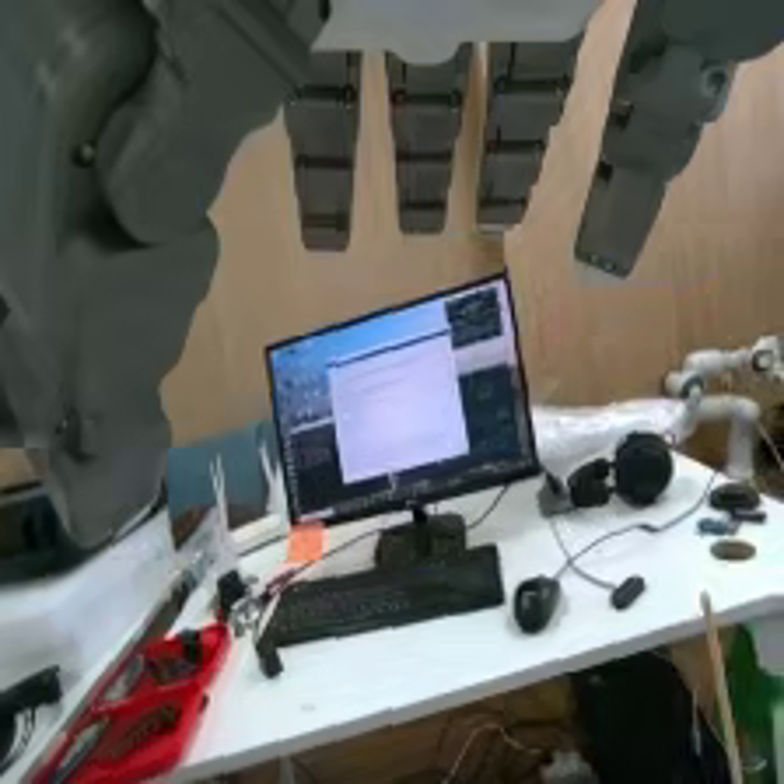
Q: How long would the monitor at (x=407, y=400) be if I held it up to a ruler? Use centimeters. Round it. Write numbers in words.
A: Fifty-three centimetres
